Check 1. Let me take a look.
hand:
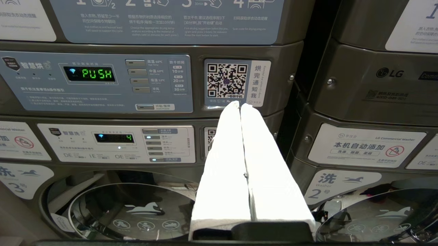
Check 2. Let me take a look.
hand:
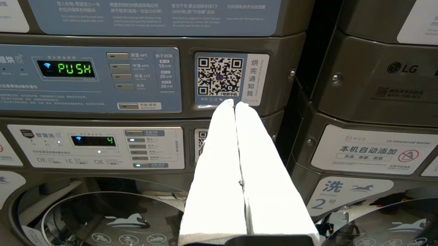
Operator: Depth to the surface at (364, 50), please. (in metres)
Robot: 0.344
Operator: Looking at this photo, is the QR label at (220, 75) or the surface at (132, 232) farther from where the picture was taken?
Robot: surface at (132, 232)
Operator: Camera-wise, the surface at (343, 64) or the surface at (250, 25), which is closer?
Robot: surface at (250, 25)
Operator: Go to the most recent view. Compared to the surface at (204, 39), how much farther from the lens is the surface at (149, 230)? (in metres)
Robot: 0.330
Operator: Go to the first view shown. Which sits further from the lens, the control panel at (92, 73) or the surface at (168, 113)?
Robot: surface at (168, 113)
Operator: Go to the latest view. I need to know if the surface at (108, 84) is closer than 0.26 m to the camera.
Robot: Nope.
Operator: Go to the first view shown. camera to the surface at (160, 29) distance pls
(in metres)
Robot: 0.291
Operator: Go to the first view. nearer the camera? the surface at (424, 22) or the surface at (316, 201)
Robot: surface at (424, 22)
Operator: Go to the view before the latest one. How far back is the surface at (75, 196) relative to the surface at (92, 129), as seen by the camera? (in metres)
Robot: 0.190
